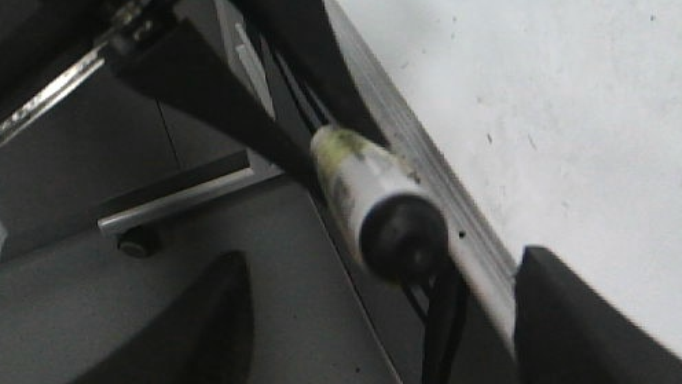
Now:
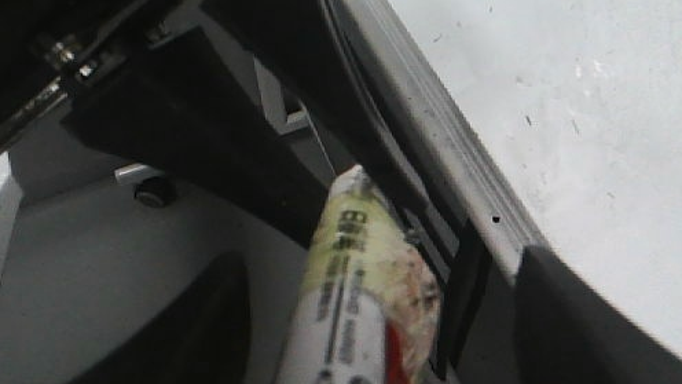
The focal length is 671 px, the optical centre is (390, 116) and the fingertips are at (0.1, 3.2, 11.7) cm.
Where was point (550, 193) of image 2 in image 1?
[511, 206]
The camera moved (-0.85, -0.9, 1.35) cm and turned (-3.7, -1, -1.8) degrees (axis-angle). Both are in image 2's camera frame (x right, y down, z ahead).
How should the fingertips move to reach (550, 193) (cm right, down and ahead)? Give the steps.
In image 1: (511, 206)
Lens distortion: small
Without the rotation = (511, 206) rotated by (3.7, 1, 1.8) degrees = (520, 166)
Disparity in x = 520 - 550 = -30 px
Pixels from centre = 520 - 390 = 130 px
Depth = (focal length * move right - pixels from centre * move ahead) / disparity = (671 * (-0.85) - 130 * 1.35) / (-30) = (-570.35 - 175.5) / (-30) = -745.85 / (-30) = 24.9 cm
Right of the camera = (x - centre x) * depth / focal length = (550 - 390) * 24.9 / 671 = 5.9 cm
Down from the camera = (y - centre y) * depth / focal length = (193 - 116) * 24.9 / 671 = 2.9 cm
From the fingertips = (right, down, depth) - fingertips = (5.9, 2.9, 24.9) - (0.1, 3.2, 11.7) = (5.8, -0.3, 13.2) cm
Between the fingers? no
